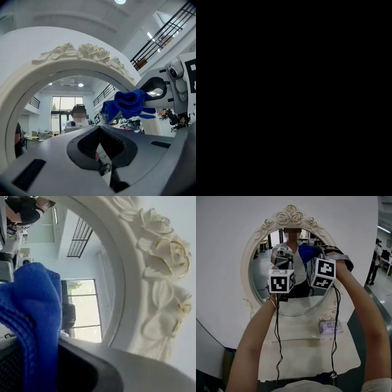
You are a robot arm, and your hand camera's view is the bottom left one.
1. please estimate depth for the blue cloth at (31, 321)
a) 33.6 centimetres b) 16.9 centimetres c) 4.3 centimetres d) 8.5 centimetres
d
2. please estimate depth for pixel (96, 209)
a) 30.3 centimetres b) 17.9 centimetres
b
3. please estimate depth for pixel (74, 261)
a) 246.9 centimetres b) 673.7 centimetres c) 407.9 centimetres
b
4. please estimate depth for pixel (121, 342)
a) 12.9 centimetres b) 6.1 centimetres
a
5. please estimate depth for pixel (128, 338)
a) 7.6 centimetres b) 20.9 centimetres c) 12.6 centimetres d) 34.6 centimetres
c
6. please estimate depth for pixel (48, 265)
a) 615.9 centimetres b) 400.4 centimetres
a
